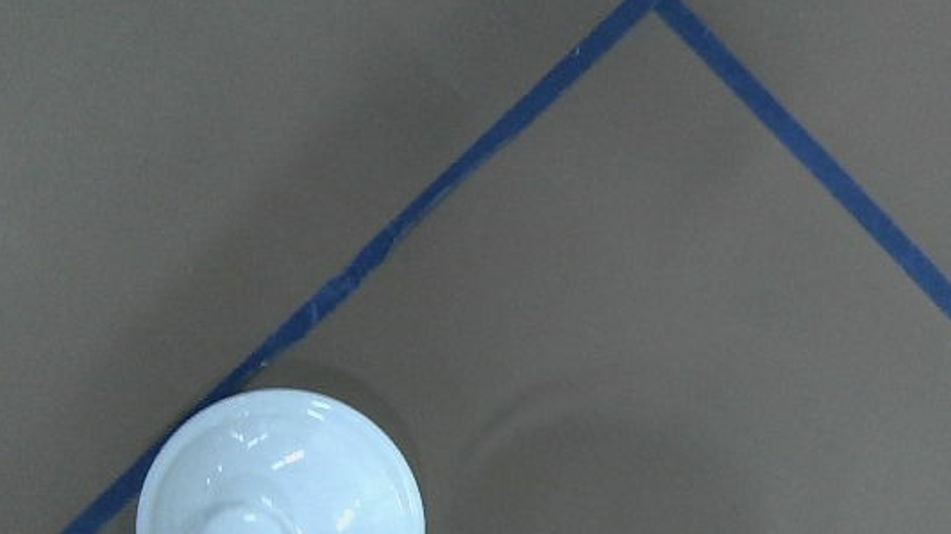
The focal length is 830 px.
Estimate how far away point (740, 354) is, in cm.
30.4
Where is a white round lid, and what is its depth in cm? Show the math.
Location: (281, 531)
Opposite edges: (136, 530), (422, 530)
Span in pixels = 422 - 136 = 286 px
Actual span: about 10.2 cm
Distance from the camera = focal length * actual span / span in pixels = 830 * 10.2 / 286 = 29.6 cm
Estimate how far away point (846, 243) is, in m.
0.30
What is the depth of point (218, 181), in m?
0.31
